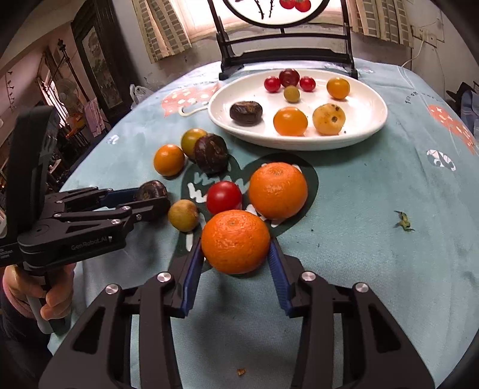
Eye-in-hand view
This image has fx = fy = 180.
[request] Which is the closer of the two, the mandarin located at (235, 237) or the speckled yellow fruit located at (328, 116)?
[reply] the mandarin
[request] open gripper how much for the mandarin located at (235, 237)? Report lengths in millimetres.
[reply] 43 millimetres
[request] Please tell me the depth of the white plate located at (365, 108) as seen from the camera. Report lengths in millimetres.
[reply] 197 millimetres
